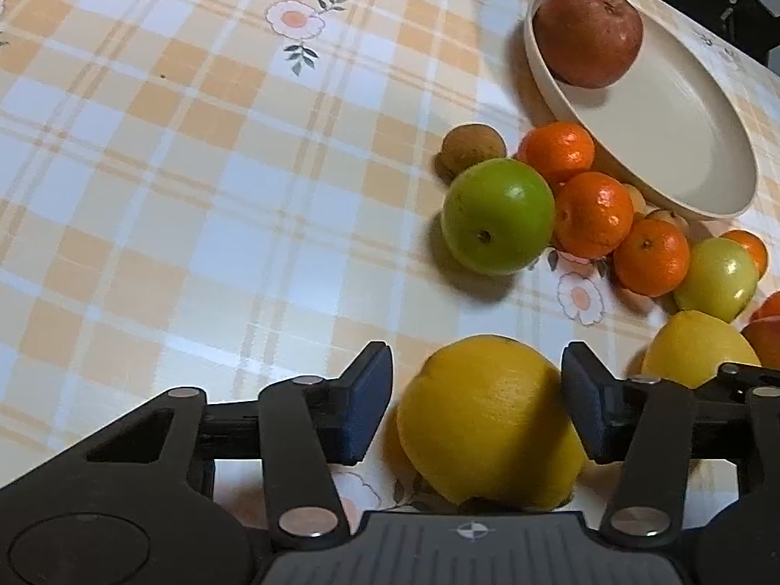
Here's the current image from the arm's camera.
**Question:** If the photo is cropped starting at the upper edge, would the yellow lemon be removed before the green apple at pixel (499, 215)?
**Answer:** no

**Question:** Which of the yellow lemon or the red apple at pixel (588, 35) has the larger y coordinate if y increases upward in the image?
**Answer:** the red apple

